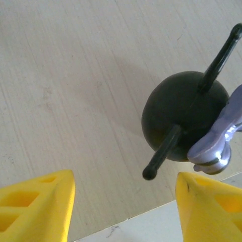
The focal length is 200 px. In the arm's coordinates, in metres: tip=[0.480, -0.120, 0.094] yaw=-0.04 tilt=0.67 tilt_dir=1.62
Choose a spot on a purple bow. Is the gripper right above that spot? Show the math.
Purple bow: pixel (210, 145)
Where the gripper would land: (127, 177)
Gap right in the picture ≈ 0.028 m
Gap up in the picture ≈ 0.017 m
Picture right, in the arm's axes = (cos(yaw), sin(yaw)) = (cos(-0.04), sin(-0.04)) = (0.999, -0.040)
Picture up, in the arm's axes = (-sin(yaw), cos(yaw)) = (0.040, 0.999)
Move = gap right · picture right + gap up · picture up = 0.028 · (0.999, -0.040) + 0.017 · (0.040, 0.999) = (0.029, 0.016) m
New position = tip + move = (0.480, -0.120) + (0.029, 0.016) = (0.509, -0.104) m
Distance to move = √(0.029² + 0.016²) = 0.033 m
Lined up (within 0.02 m)? 0.033 ≥ 0.02, so no
